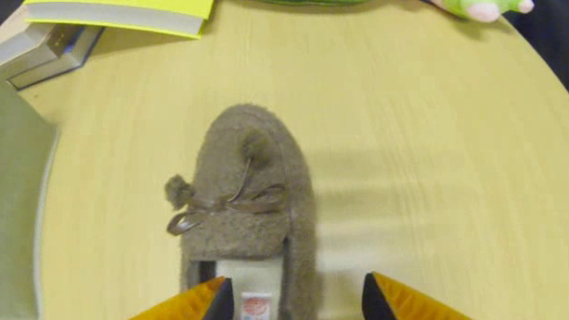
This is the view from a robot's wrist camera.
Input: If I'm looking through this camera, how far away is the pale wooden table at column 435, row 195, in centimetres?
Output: I'd say 23.7 cm.
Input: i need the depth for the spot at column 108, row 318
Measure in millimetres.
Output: 200 mm from the camera.
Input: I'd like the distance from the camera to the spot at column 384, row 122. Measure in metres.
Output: Around 0.277 m.
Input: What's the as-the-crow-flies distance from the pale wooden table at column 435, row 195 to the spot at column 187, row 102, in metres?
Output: I get 0.266 m.
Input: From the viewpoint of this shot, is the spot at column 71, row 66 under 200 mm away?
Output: No.
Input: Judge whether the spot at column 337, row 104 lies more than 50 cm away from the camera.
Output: No.
